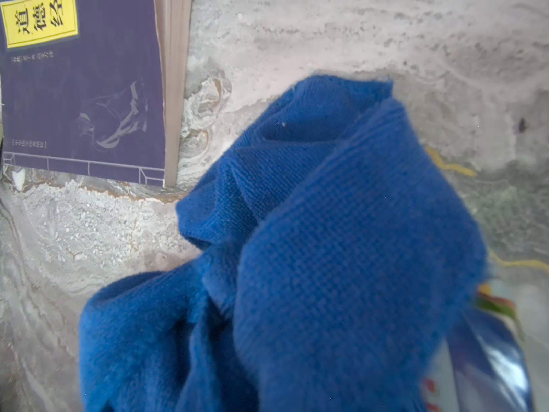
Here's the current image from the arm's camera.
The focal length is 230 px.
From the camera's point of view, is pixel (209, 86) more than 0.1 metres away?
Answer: Yes
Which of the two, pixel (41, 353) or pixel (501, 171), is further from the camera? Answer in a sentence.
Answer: Of pixel (41, 353) and pixel (501, 171), the more remote from the camera is pixel (41, 353).
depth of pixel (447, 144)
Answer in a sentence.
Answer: Seen from the camera, pixel (447, 144) lies at a depth of 0.090 metres.
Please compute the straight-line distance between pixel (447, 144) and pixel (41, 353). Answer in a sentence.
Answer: The vector from pixel (447, 144) to pixel (41, 353) has a length of 0.315 metres.
